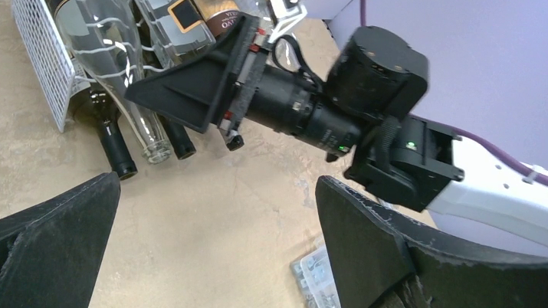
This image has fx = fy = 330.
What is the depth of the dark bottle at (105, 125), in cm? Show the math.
True size: about 11.6 cm
Endpoints: (80, 91), (136, 166)
Size in the image = sqrt((136 - 80)^2 + (166 - 91)^2) = 94 px
Depth = focal length * true size / size in the image = 330 * 11.6 / 94 = 40.7 cm
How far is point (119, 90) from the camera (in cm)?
34.6
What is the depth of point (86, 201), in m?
0.112
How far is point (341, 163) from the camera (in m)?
0.701
